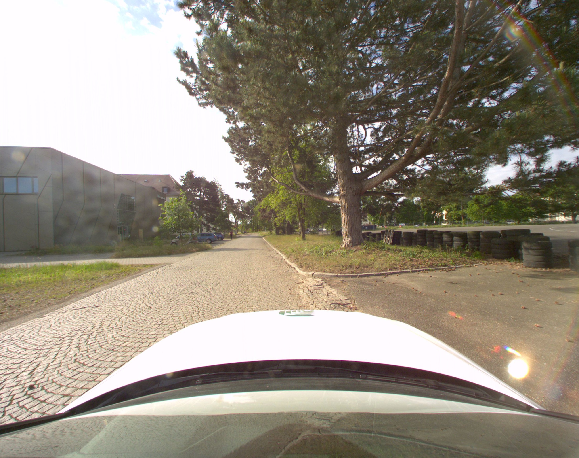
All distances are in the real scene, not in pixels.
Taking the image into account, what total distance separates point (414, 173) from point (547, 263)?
15.7 ft

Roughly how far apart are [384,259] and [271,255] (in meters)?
6.86

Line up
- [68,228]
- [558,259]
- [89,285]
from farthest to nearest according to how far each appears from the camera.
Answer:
[68,228] > [558,259] > [89,285]

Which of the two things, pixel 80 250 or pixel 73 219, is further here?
pixel 73 219

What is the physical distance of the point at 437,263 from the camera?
730 centimetres

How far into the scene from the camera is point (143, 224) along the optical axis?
38491mm

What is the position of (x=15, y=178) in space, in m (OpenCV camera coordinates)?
(-26.95, -4.72, 21.00)

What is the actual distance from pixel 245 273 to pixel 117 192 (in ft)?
111

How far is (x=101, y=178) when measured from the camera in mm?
28177

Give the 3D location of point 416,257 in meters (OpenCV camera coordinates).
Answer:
(4.48, 1.05, 7.86)

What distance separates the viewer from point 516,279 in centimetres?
537

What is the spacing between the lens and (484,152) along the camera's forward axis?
366 centimetres

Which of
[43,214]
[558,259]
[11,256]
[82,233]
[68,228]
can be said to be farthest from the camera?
[82,233]

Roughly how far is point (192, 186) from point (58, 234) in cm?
3483

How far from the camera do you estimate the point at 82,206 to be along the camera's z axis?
81.7 feet

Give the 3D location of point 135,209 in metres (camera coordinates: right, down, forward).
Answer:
(-26.26, -3.03, 36.02)

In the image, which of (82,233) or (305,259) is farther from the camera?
(82,233)

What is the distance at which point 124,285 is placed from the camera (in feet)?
21.3

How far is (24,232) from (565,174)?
3791 centimetres

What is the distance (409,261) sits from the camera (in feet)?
24.6

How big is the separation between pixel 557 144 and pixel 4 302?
41.2 feet

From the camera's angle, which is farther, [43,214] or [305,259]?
[43,214]

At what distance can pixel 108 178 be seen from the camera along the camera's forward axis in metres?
29.5
